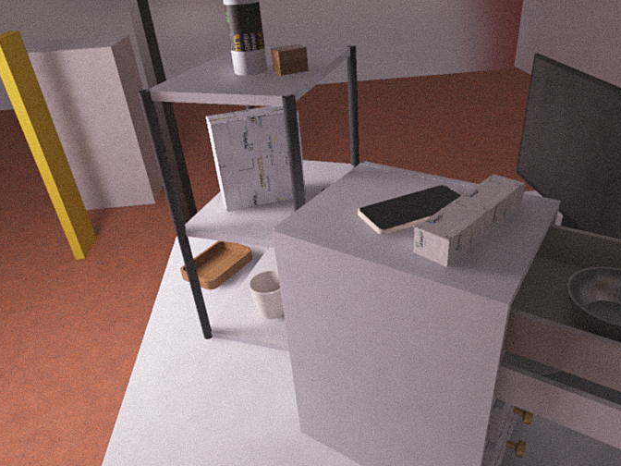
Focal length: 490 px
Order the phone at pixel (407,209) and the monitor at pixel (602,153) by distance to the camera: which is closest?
phone
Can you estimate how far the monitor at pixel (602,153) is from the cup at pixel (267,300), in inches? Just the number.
31.3
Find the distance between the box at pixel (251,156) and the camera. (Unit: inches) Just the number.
38.2
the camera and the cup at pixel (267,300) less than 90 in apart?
yes
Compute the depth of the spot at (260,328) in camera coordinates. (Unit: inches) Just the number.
43.4
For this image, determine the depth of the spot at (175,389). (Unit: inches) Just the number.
39.2
